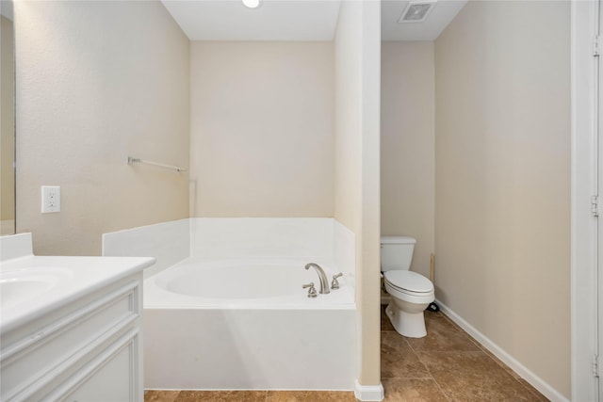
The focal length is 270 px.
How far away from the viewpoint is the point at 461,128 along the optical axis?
224 cm

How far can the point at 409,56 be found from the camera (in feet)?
8.73

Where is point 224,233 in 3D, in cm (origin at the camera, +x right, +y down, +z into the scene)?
(-73, 31, 256)

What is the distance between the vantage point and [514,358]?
1663mm

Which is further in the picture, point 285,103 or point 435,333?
point 285,103

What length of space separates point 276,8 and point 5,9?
165cm

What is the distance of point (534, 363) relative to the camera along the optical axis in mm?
1525

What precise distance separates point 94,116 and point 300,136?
1604 millimetres

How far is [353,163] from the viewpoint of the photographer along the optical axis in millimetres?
1646

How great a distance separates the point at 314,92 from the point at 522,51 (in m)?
1.54

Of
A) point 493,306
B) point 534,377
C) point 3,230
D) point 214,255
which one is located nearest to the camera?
point 3,230

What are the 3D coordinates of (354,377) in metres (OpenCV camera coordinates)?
(0.29, 0.98, 1.50)

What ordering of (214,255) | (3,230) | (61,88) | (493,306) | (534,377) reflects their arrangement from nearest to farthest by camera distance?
(3,230), (61,88), (534,377), (493,306), (214,255)

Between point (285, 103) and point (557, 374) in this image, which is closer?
point (557, 374)

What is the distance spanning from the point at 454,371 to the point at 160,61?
9.58 feet

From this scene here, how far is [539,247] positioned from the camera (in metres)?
1.50

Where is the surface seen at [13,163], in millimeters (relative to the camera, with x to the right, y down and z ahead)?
(-1102, -144, 1039)

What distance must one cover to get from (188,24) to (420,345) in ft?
10.4

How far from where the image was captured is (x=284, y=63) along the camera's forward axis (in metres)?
2.58

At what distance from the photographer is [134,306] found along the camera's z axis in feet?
2.93

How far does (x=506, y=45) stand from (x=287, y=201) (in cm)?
195

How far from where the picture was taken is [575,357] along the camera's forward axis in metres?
1.28
